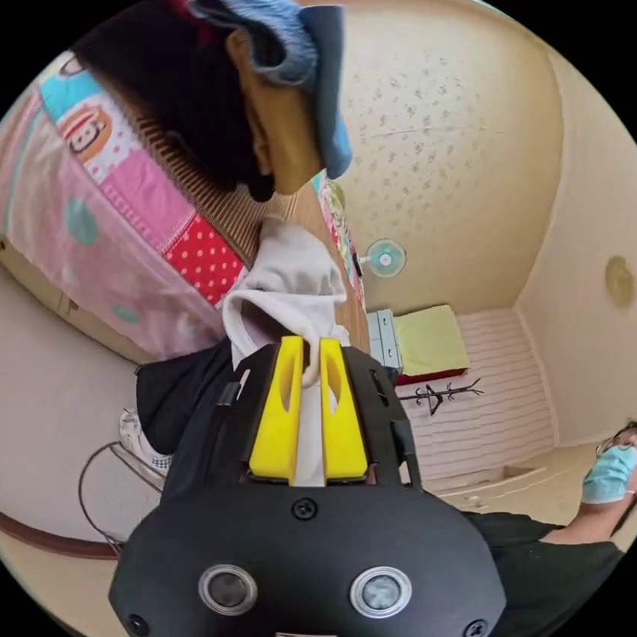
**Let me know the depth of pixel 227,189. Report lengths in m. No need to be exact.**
~0.33 metres

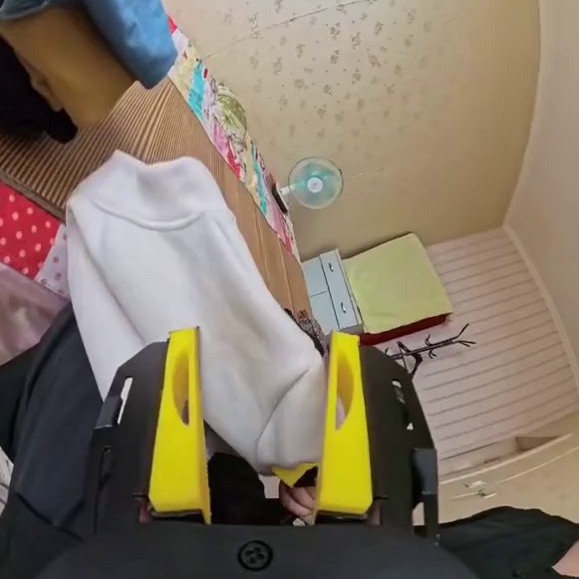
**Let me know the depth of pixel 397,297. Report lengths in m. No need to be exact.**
~2.78 metres

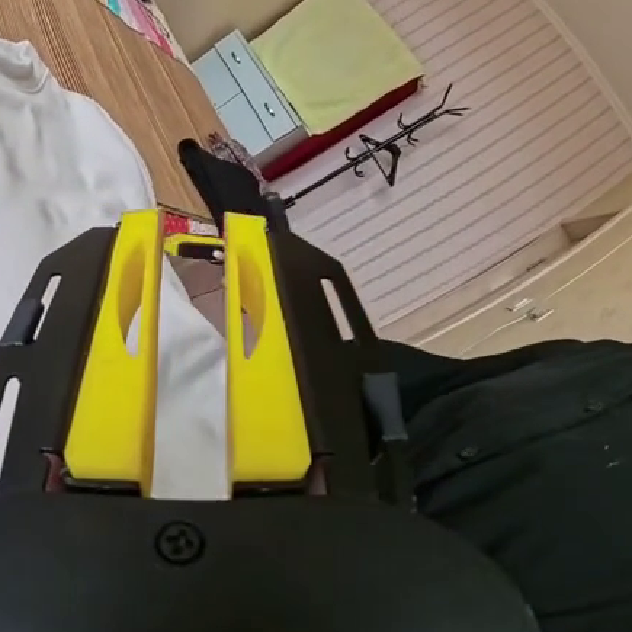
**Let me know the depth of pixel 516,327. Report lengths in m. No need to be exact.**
~1.57 metres

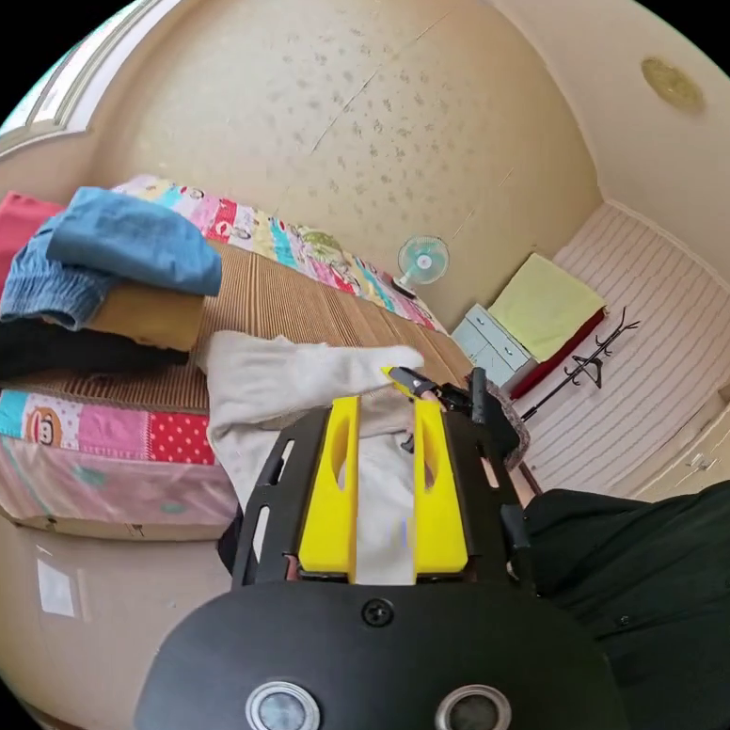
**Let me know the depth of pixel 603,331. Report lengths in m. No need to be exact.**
~2.00 metres

